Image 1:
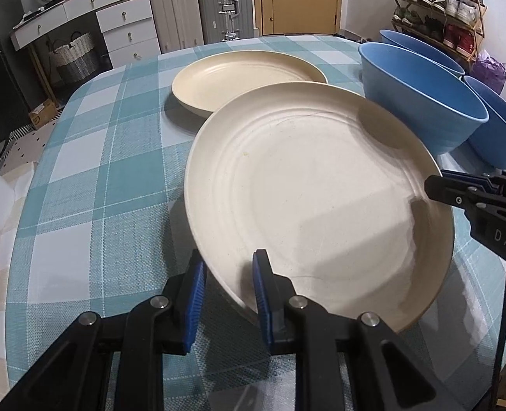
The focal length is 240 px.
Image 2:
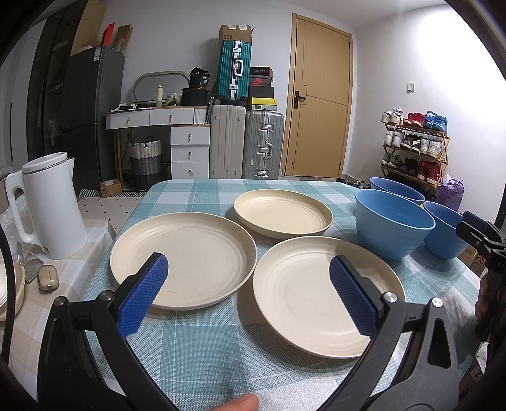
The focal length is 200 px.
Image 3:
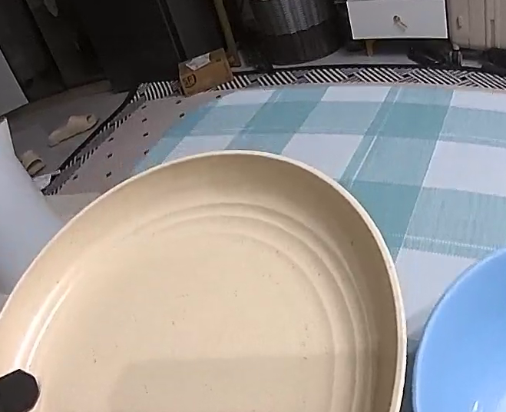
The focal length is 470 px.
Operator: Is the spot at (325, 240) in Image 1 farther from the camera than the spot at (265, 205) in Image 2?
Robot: no
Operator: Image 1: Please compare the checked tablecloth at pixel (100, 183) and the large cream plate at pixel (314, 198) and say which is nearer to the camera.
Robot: the large cream plate
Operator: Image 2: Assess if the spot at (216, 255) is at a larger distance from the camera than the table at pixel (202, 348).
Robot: yes
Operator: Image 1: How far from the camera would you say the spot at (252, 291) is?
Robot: 12.4 cm
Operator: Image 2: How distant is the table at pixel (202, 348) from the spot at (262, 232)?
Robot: 20.4 cm
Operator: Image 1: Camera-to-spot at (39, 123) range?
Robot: 103.6 cm
